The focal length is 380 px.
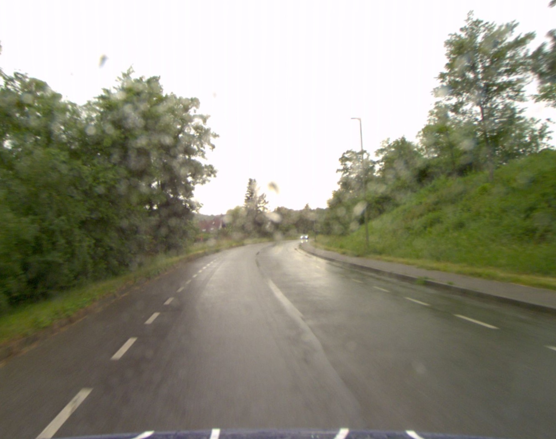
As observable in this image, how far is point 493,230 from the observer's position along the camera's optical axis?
1562 centimetres

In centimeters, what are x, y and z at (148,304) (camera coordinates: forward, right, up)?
(903, -330, -214)

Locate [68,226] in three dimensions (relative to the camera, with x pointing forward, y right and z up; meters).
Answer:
(8.24, -4.96, -0.15)

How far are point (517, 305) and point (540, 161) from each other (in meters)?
17.2

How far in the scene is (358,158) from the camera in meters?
48.7

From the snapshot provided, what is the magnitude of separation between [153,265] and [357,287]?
10.0 metres

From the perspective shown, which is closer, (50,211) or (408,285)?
(50,211)

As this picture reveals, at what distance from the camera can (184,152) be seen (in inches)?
935

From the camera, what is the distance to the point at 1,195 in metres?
6.99

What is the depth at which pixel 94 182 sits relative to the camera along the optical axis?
32.9ft

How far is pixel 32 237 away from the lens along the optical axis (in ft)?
24.1

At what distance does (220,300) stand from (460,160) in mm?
25915

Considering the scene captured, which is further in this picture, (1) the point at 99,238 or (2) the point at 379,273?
(2) the point at 379,273

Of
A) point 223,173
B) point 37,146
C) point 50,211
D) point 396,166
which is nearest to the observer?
point 50,211

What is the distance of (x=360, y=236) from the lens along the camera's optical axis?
1278 inches

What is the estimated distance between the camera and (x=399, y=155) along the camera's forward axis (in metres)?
48.1

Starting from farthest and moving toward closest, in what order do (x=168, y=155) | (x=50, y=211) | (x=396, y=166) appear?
(x=396, y=166) > (x=168, y=155) > (x=50, y=211)

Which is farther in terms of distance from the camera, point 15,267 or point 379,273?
point 379,273

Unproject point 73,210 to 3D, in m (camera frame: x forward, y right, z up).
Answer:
(8.66, -5.07, 0.24)

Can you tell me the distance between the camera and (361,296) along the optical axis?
10.1m

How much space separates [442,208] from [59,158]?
2180 centimetres

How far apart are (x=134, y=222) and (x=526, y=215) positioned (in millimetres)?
15118

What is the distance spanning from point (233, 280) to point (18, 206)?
770 centimetres
